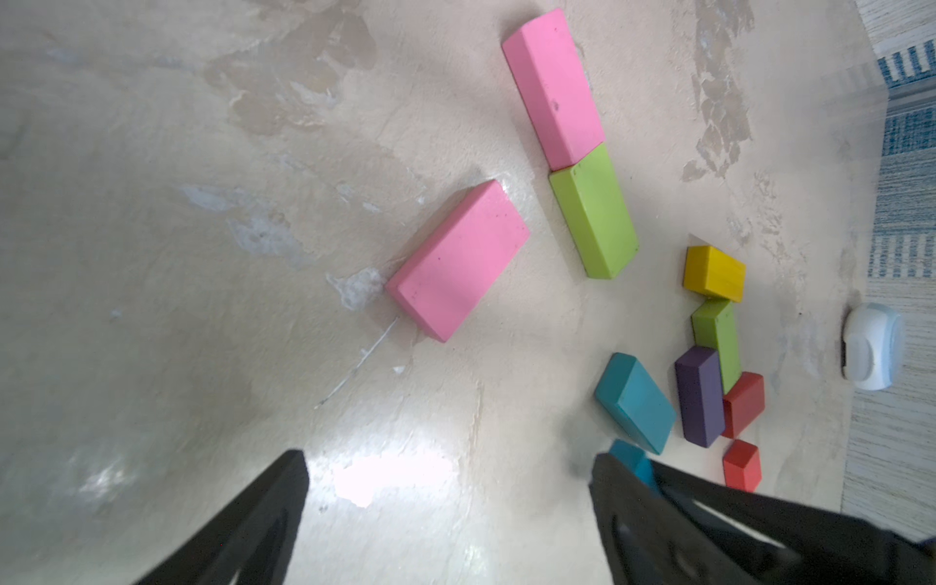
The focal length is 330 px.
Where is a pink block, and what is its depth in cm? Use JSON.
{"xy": [440, 285], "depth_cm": 11.9}
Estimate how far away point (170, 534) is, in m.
0.096
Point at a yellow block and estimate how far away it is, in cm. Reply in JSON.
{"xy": [713, 271], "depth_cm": 22.1}
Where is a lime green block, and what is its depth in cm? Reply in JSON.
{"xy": [586, 187], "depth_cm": 15.5}
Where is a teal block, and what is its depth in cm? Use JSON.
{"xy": [629, 395], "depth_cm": 18.0}
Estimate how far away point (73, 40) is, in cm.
8.3
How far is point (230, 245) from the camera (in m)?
0.101
